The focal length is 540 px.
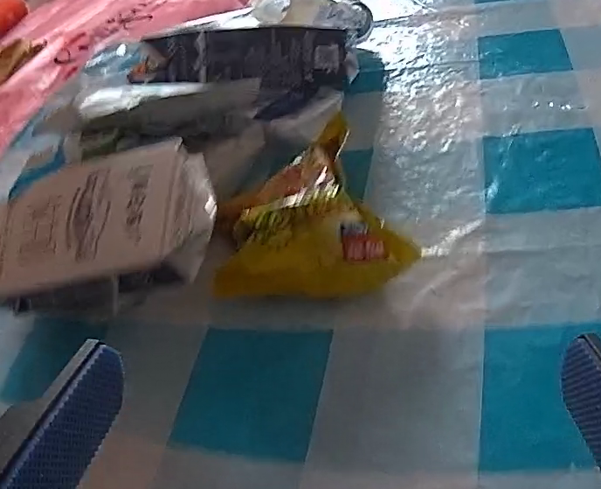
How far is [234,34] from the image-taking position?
29.5cm

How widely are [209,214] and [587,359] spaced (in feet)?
0.440

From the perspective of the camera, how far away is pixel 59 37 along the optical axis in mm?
1233

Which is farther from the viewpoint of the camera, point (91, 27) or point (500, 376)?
point (91, 27)

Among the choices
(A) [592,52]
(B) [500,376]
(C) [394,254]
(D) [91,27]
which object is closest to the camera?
(B) [500,376]

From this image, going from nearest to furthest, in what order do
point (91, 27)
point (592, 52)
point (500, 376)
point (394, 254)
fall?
point (500, 376), point (394, 254), point (592, 52), point (91, 27)

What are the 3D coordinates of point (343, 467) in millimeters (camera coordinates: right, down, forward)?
(13, 73, 166)

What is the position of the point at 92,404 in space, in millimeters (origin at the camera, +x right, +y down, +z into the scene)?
(-42, 33, 100)

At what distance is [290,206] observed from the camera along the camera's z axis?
0.685 ft

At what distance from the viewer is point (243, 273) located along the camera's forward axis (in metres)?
0.212

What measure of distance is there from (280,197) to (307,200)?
31mm

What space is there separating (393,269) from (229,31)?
0.597ft

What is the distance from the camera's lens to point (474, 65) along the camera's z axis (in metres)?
0.300

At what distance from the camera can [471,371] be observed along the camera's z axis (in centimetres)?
17.5

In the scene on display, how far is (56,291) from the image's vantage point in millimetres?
211

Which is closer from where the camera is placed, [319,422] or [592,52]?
[319,422]

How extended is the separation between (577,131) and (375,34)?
18.6cm

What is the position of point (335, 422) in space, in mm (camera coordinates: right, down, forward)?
(11, 61, 179)

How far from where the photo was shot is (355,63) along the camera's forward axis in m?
0.330

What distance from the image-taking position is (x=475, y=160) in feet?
0.801

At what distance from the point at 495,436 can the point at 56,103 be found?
481mm

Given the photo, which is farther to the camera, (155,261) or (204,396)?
(204,396)

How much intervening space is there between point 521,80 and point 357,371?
192mm
